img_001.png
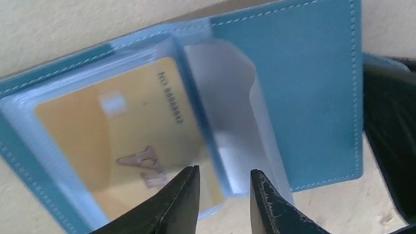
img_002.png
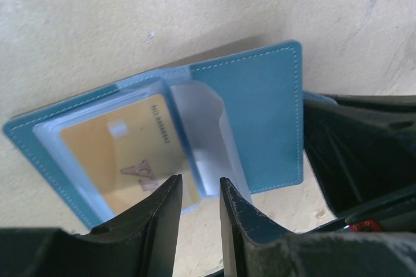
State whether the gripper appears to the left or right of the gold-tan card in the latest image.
Right
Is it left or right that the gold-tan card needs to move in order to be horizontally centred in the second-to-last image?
Right
